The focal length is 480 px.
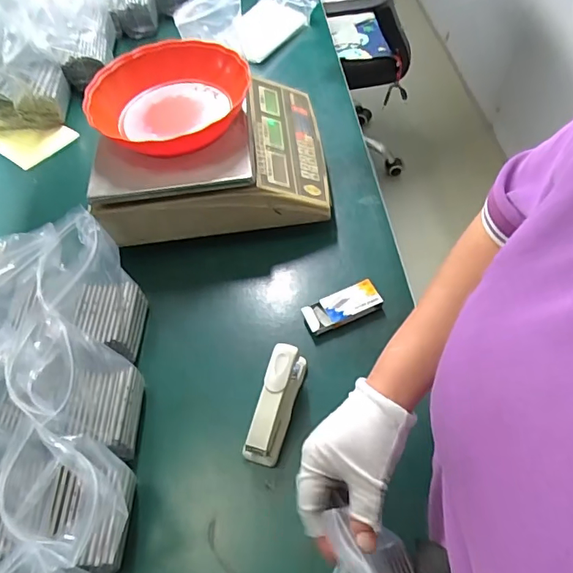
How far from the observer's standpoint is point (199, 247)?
66.1 centimetres

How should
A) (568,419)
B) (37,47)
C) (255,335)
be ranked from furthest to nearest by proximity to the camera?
(37,47)
(255,335)
(568,419)

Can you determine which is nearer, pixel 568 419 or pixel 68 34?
pixel 568 419

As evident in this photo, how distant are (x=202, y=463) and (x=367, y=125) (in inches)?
66.99

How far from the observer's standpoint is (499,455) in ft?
0.70

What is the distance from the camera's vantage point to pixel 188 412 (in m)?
0.55

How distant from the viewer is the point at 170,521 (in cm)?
48.5

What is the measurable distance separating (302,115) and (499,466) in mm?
620

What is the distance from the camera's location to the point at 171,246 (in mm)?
657

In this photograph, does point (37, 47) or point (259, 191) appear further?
point (37, 47)

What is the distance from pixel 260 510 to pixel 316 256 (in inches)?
12.72

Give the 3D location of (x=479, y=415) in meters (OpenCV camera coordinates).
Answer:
(0.089, 0.060, 0.224)

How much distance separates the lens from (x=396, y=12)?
1.22 m

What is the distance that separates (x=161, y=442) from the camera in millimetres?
531

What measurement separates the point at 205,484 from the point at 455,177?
164.8cm

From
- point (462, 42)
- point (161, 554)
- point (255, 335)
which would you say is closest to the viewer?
point (161, 554)

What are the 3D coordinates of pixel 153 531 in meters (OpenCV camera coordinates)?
(-0.133, 0.246, 0.484)

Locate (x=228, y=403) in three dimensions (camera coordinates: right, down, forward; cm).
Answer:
(-6.6, 13.3, 55.3)

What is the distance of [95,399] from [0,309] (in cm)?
13.6

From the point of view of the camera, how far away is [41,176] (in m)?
0.80

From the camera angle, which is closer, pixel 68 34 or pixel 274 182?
pixel 274 182

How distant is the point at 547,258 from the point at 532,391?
6.1 cm

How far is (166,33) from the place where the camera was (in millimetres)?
1058
